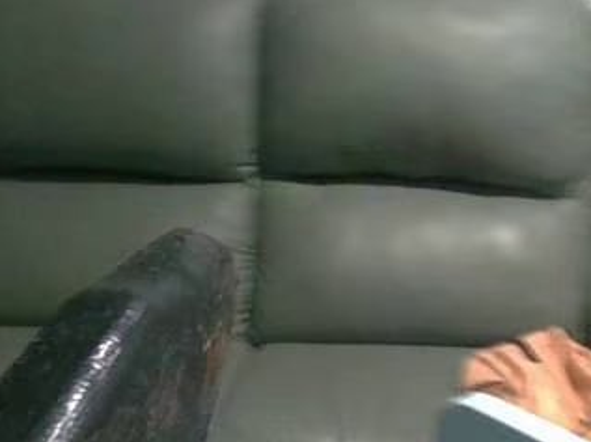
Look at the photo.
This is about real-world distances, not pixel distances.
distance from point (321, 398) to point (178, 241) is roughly 35 inches
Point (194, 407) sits 3 inches from the camera.
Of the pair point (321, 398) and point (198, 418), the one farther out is point (321, 398).
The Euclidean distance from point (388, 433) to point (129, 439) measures 34 inches.
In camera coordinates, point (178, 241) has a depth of 4 inches.
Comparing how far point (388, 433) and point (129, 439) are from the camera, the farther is point (388, 433).
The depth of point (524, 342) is 39 inches.
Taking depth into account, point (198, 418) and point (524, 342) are 38 inches apart.
